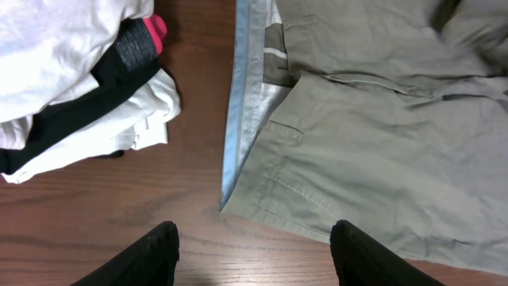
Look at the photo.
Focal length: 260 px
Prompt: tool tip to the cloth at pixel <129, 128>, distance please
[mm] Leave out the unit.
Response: 249

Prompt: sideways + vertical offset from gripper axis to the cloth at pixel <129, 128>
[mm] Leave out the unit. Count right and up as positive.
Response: (-144, -42)

